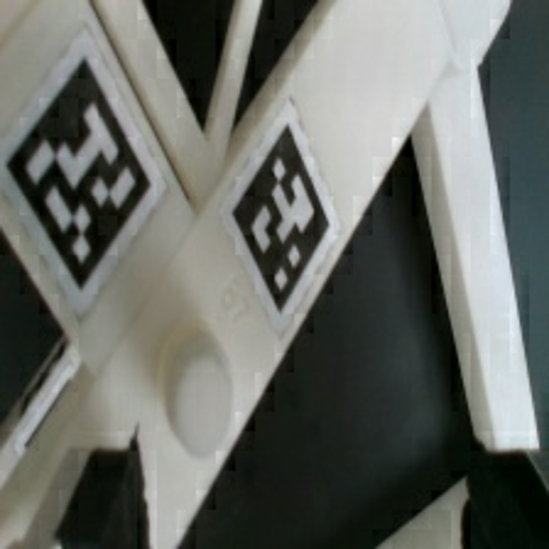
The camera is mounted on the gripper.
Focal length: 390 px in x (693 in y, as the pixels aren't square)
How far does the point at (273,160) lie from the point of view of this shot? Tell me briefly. I'd say 10.3 centimetres.
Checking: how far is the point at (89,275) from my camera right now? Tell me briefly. Estimated at 8.9 centimetres.
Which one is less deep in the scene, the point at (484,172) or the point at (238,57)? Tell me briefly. The point at (238,57), by the look of it.
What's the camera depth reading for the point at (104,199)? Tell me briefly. Roughly 8.9 centimetres.
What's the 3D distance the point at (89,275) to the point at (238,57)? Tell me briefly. Estimated: 5.0 centimetres.
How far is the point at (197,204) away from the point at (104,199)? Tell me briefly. Somewhere around 2.2 centimetres.
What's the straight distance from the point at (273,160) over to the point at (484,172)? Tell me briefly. About 10.7 centimetres apart.
